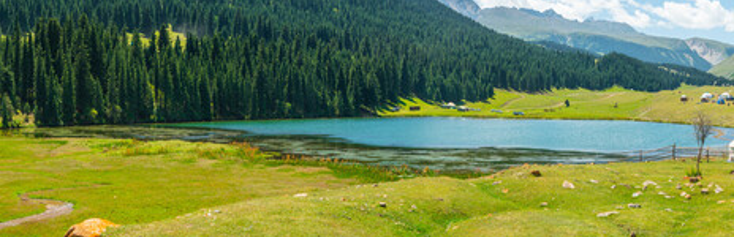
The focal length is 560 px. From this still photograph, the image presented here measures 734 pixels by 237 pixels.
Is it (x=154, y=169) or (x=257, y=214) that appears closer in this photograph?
(x=257, y=214)

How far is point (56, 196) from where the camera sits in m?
43.9

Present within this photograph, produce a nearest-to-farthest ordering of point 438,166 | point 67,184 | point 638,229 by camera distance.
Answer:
point 638,229 < point 67,184 < point 438,166

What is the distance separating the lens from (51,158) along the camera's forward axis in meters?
68.6

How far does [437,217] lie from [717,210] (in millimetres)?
15047

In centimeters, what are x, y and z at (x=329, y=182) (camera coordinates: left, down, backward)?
(343, 623, -5474)

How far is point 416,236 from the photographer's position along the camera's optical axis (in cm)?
2678

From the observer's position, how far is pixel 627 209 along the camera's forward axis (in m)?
30.8

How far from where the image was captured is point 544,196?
35.9 metres

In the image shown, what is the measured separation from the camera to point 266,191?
47892mm

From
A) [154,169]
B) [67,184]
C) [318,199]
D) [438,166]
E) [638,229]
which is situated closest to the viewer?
[638,229]

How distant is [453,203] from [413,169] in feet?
113

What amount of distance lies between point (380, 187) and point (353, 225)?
39.6 feet

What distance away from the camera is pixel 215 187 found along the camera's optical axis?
50204 mm

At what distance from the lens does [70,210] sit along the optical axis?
1525 inches

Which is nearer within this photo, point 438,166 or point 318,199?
point 318,199

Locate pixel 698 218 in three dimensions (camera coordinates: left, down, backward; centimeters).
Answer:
(-1696, 516, -2688)

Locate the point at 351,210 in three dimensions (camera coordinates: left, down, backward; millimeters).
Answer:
(686, 4813, -29158)

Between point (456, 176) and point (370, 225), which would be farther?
point (456, 176)

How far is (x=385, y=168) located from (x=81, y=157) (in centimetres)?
3623

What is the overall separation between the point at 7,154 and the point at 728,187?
7525cm

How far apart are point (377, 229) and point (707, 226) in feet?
51.4

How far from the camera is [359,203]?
31.3m
